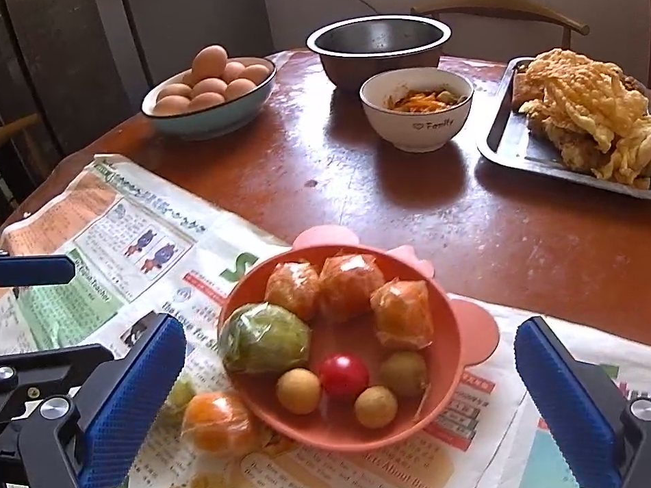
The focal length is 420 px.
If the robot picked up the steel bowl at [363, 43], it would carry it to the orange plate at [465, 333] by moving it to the right in the frame.
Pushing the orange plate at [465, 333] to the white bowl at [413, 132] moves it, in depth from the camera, farther
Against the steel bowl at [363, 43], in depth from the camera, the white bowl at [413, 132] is closer.
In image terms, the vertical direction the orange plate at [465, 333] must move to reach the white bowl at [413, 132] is up.
